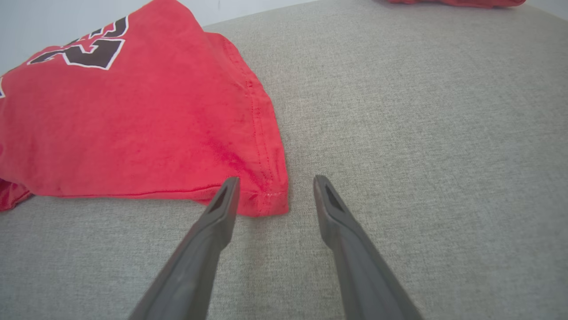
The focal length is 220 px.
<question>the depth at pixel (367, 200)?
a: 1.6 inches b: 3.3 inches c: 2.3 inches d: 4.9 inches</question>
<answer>d</answer>
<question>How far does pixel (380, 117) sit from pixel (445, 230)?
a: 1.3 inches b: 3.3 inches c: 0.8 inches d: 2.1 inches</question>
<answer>b</answer>
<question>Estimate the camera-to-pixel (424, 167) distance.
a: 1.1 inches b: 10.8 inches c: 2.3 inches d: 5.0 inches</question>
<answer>d</answer>
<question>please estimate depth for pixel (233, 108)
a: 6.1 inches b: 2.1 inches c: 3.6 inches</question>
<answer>a</answer>
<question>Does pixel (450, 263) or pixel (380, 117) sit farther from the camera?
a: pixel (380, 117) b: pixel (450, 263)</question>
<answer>a</answer>
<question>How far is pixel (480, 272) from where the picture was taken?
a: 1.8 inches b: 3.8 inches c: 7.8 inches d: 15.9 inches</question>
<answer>b</answer>
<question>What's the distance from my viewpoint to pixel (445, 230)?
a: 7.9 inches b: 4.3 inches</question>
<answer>b</answer>
